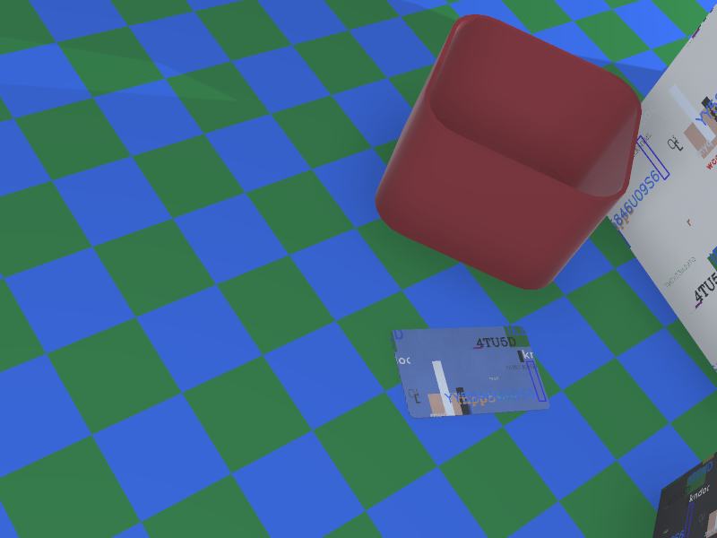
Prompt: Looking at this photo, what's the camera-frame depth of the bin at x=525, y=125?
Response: 61.6 cm

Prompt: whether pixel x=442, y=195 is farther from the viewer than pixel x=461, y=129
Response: no

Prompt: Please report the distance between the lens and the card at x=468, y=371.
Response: 52.5 cm

